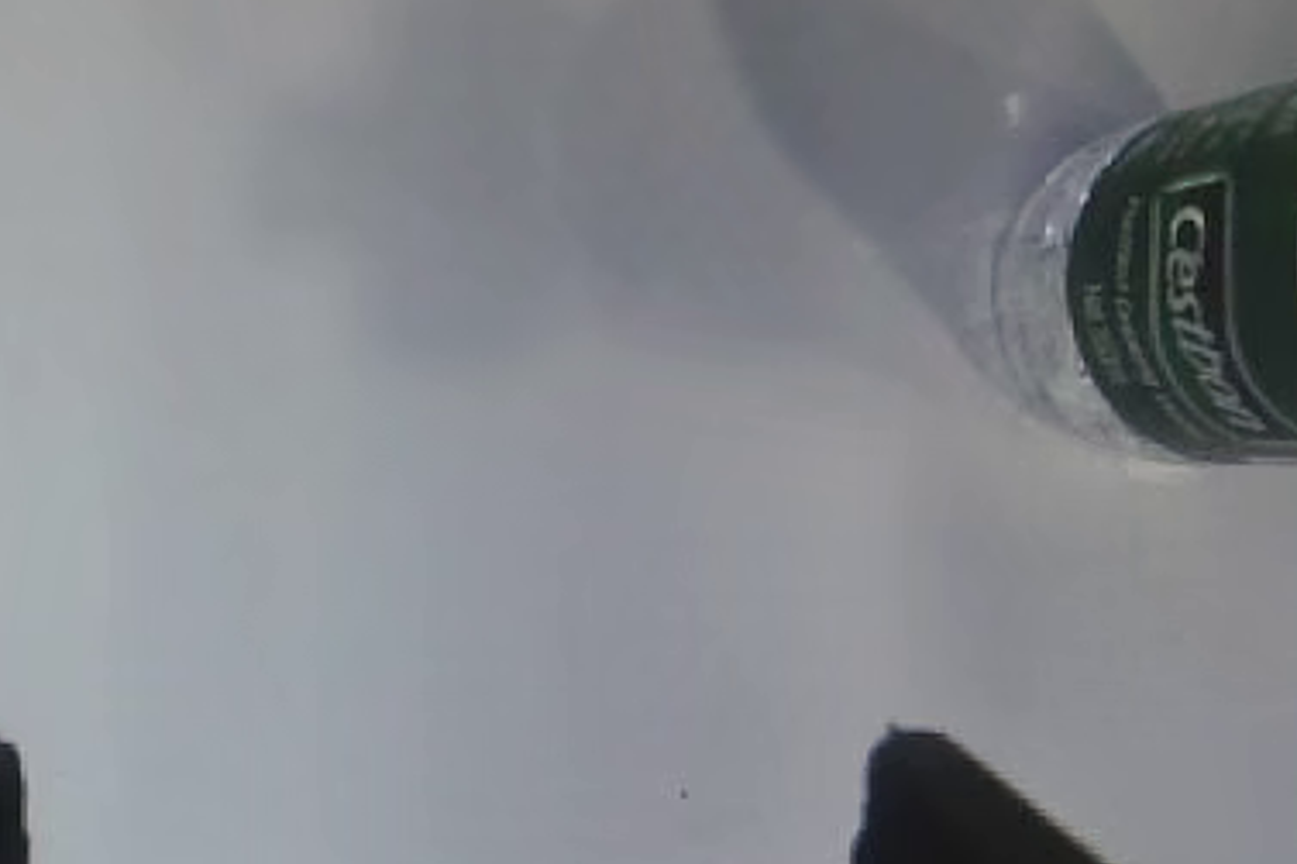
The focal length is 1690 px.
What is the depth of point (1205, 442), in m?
0.266
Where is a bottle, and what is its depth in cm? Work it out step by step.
Pixel: (1264, 277)
Endpoints: (1247, 94), (1247, 459)
Apparent size = 459 - 94 = 365 px
True size ≈ 5.4 cm
Depth = focal length × true size / apparent size = 1690 × 5.4 / 365 = 25.0 cm
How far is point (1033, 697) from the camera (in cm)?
30.4
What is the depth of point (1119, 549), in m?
0.308
